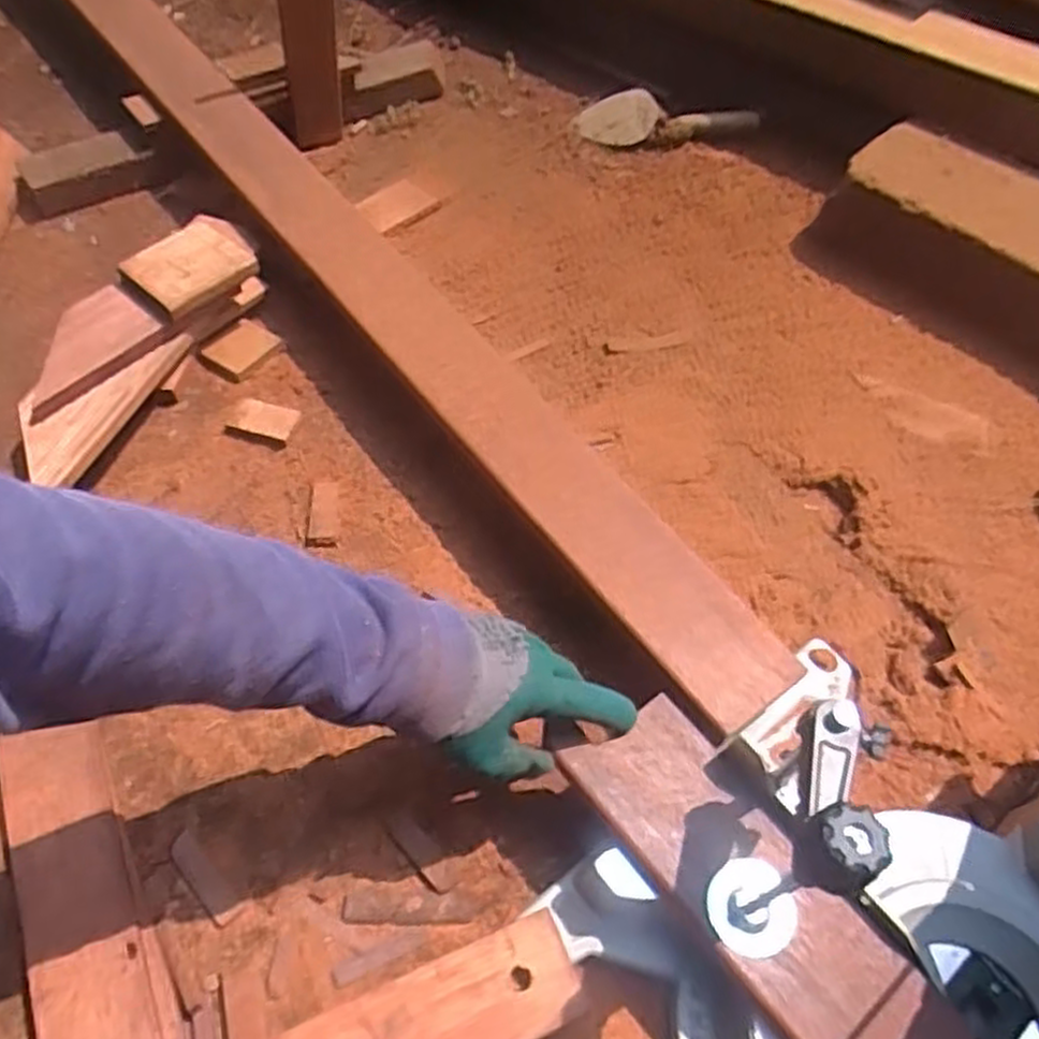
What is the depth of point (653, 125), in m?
1.162
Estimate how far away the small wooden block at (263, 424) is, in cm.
81.1
